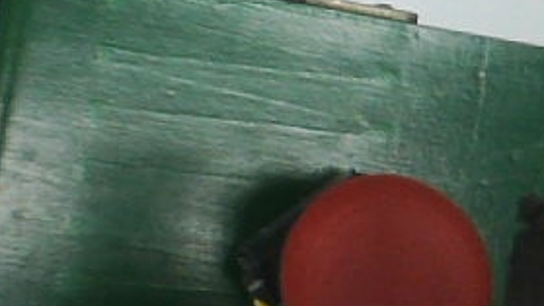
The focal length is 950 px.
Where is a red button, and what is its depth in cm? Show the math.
Pixel: (387, 273)
Edge pixels: (281, 283), (490, 283)
Apparent size = 490 − 281 = 209 px
Actual size ≈ 3.8 cm
Distance = focal length × actual size ÷ apparent size = 950 × 3.8 ÷ 209 = 17.3 cm
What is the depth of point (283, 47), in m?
0.252
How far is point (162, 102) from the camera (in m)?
0.249
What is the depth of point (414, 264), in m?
0.174
